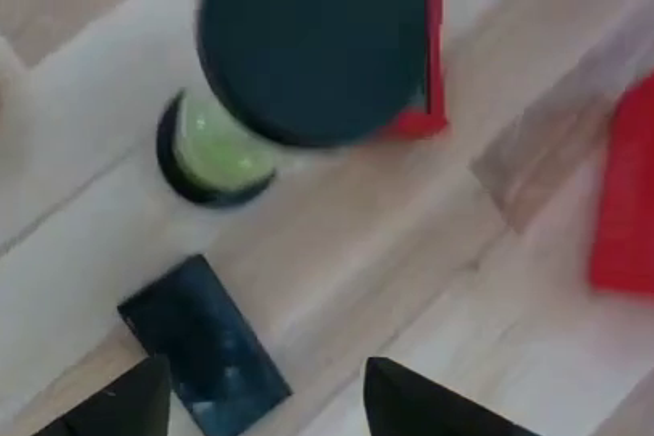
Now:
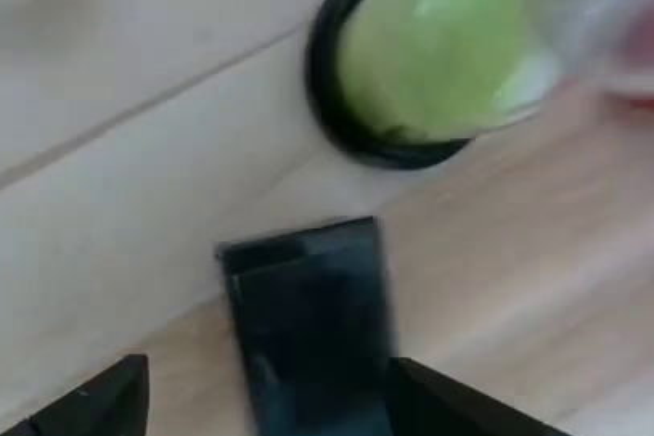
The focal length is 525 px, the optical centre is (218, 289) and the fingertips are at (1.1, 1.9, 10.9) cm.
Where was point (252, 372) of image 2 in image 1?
[165, 365]
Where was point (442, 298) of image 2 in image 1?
[273, 290]
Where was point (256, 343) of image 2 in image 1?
[158, 349]
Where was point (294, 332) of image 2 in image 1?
[179, 330]
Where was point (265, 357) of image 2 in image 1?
[167, 354]
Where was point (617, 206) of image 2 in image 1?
[378, 205]
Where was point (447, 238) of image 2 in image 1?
[269, 249]
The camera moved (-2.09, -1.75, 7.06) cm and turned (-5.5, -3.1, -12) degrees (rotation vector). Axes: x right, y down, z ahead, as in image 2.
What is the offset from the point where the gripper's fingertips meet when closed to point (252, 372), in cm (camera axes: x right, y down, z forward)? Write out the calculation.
Same point in image 1: (165, 365)
Lens distortion: small
With the camera's turn undone = (165, 365) rotated by (5.5, 3.1, 12) degrees = (184, 305)
Disparity in x = 184 − 252 = -68 px
Pixels from centre = 184 − 218 = -34 px
Depth = (focal length × move right − pixels from centre × move ahead) ÷ disparity = (525 × (-2.09) − (-34) × 7.06) ÷ (-68) = (-1097.25 − (-240.04)) ÷ (-68) = -857.21 ÷ (-68) = 12.6 cm
Right of the camera = (x − centre x) × depth ÷ focal length = (252 − 218) × 12.6 ÷ 525 = 0.8 cm
Down from the camera = (y − centre y) × depth ÷ focal length = (372 − 289) × 12.6 ÷ 525 = 2.0 cm
From the fingertips = (right, down, depth) − fingertips = (0.8, 2.0, 12.6) − (1.1, 1.9, 10.9) = (-0.3, 0.1, 1.7) cm
Between the fingers? no
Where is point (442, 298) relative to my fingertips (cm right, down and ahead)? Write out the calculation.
Same point in image 1: (273, 290)
Lens distortion: small
With the camera's turn undone = (273, 290) rotated by (5.5, 3.1, 12) degrees = (306, 254)
Disparity in x = 306 − 442 = -136 px
Pixels from centre = 306 − 218 = 88 px
Depth = (focal length × move right − pixels from centre × move ahead) ÷ disparity = (525 × (-2.09) − 88 × 7.06) ÷ (-136) = (-1097.25 − 621.28) ÷ (-136) = -1718.53 ÷ (-136) = 12.6 cm
Right of the camera = (x − centre x) × depth ÷ focal length = (442 − 218) × 12.6 ÷ 525 = 5.4 cm
Down from the camera = (y − centre y) × depth ÷ focal length = (298 − 289) × 12.6 ÷ 525 = 0.2 cm
From the fingertips = (right, down, depth) − fingertips = (5.4, 0.2, 12.6) − (1.1, 1.9, 10.9) = (4.3, -1.7, 1.7) cm
Between the fingers? no
